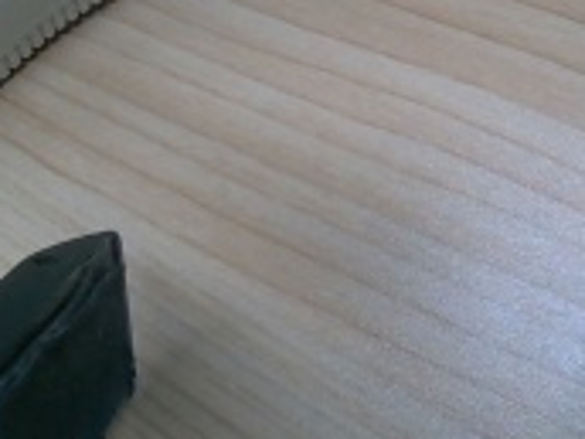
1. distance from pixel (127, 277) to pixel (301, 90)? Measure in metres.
Best guess: 0.043 m.
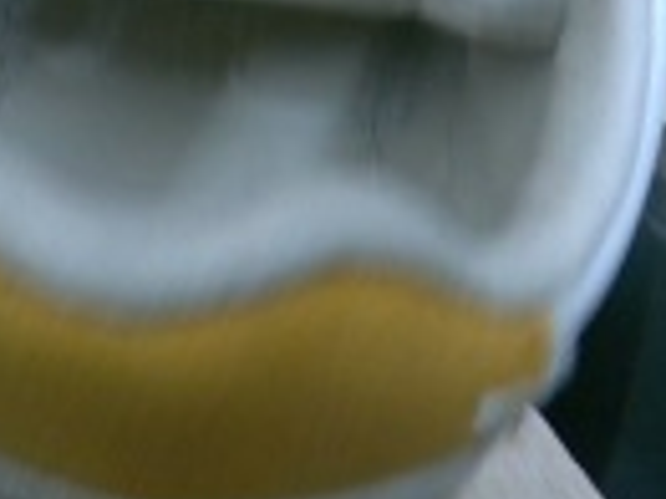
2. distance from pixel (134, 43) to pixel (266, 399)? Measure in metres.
Best guess: 0.041 m.
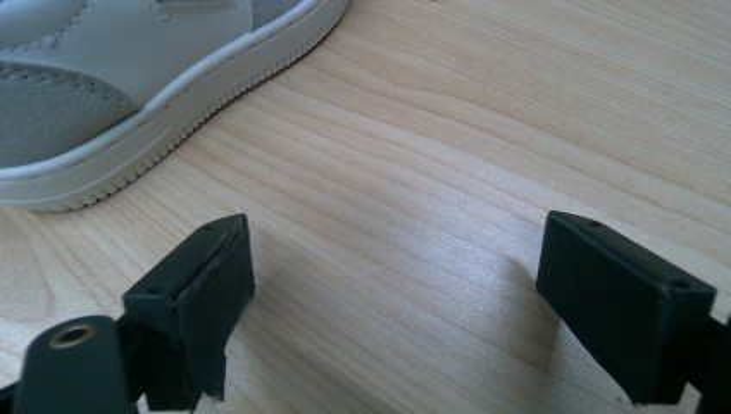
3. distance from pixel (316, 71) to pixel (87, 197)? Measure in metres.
Best guess: 0.087 m.
